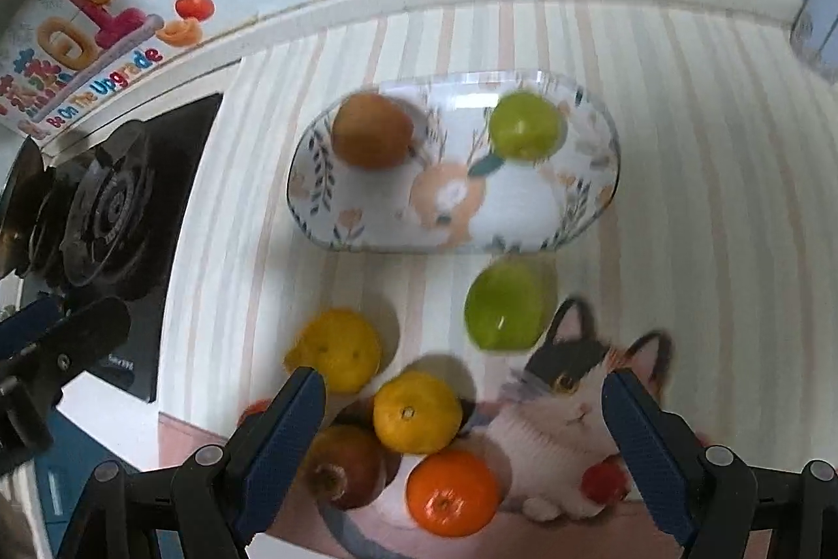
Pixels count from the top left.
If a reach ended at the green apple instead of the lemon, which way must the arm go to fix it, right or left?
Left
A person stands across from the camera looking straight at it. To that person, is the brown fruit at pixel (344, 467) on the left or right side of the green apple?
Right
